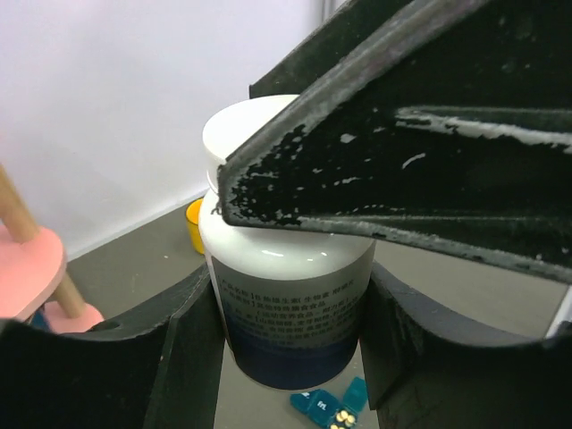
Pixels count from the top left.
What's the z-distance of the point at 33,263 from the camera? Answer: 16 inches from the camera.
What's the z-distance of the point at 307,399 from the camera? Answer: 18 inches from the camera.
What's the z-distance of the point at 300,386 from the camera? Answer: 4 inches from the camera.
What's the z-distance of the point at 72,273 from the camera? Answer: 26 inches from the camera.
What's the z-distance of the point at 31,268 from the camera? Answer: 16 inches from the camera.
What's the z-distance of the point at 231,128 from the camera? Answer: 3 inches from the camera.
